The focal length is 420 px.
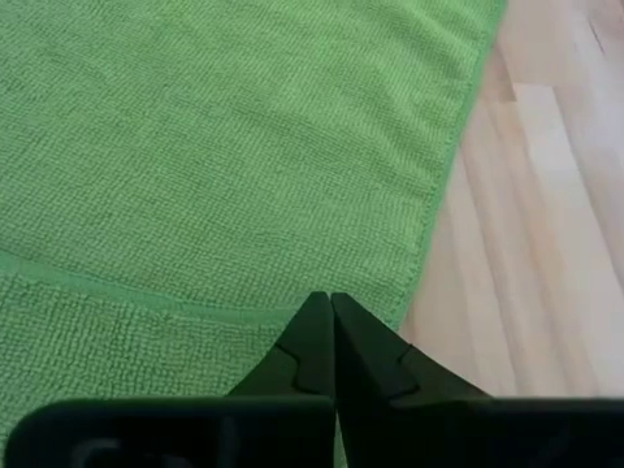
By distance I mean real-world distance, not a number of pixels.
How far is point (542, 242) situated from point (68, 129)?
192 mm

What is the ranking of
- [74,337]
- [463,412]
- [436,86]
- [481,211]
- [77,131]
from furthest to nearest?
[436,86] > [481,211] > [77,131] > [74,337] > [463,412]

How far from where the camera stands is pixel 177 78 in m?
0.171

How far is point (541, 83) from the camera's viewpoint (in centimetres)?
21.5

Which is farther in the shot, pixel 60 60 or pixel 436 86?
pixel 436 86

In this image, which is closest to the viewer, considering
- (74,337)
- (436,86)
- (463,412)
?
(463,412)

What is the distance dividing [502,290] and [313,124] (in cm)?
10.0

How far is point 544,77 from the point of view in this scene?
0.712ft

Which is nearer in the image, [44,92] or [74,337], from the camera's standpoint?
[74,337]

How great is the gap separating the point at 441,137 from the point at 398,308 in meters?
0.082

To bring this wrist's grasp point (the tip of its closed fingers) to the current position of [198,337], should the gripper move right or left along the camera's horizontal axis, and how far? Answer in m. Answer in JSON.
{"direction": "left", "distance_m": 0.042}

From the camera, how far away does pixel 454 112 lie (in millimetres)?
195

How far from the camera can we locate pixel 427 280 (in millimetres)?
160

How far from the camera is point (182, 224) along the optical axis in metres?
0.148

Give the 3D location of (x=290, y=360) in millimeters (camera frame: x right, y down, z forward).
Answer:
(-4, 21, 69)

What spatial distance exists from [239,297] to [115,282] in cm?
4.0

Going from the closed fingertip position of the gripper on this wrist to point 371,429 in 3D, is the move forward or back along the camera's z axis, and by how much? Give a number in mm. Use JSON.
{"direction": "back", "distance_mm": 40}

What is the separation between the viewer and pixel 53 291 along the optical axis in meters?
0.127

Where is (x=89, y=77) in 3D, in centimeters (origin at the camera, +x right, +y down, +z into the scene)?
(-8.8, -6.2, 16.3)

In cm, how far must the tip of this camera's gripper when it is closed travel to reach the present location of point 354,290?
4.4

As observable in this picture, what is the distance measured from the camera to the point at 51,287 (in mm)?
127

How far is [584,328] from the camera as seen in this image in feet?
0.543

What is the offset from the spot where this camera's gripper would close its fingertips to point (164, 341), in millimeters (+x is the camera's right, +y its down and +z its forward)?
(-52, 14, 19)

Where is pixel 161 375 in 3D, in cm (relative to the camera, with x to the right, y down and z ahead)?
(-4.5, 4.2, 12.5)

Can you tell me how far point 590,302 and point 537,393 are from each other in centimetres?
4.7

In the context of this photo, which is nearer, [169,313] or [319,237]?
[169,313]
